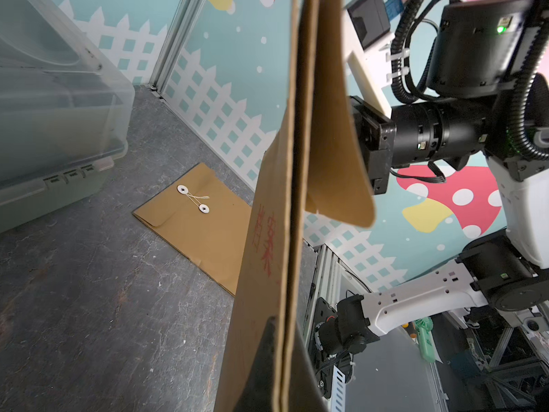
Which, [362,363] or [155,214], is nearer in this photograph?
[155,214]

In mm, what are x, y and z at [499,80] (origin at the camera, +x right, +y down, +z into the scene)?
(187, -98, 184)

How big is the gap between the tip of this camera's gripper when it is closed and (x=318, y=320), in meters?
0.536

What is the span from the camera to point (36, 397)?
25.3 centimetres

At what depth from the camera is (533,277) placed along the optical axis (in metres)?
0.325

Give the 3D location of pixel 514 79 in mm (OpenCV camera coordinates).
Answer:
(198, -98, 182)

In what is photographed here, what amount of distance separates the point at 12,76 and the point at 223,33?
54.8 cm

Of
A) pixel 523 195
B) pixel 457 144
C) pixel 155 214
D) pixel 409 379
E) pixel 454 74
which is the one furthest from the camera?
pixel 409 379

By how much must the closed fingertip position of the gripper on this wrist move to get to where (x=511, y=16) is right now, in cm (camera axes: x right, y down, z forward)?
(17.1, -17.8, 6.4)

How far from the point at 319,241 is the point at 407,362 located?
1.506 ft

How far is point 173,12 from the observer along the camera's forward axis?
1.966 ft

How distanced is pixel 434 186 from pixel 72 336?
31.12 inches

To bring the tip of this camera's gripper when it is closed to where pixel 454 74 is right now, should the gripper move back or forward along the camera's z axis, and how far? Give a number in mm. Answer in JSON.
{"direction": "forward", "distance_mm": 95}

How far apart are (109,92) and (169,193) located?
25.8 centimetres

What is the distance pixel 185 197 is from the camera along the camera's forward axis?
53.2 centimetres

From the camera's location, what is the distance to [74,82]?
0.242 meters

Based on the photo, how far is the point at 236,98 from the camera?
690 mm

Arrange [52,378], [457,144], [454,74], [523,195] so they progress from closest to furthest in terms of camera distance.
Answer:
1. [454,74]
2. [457,144]
3. [523,195]
4. [52,378]

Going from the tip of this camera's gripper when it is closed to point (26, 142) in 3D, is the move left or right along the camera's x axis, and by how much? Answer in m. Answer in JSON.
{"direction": "left", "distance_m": 0.245}

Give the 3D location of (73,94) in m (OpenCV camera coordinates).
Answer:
(-0.207, -0.108, 0.240)

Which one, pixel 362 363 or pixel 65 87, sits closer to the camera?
pixel 65 87

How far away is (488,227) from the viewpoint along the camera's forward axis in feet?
2.057

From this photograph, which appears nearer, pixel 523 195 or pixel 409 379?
pixel 523 195

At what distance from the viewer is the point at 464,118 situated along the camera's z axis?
215mm

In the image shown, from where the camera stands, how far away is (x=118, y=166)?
1.533 ft

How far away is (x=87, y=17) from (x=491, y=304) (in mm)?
873

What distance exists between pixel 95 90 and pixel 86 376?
31.2 centimetres
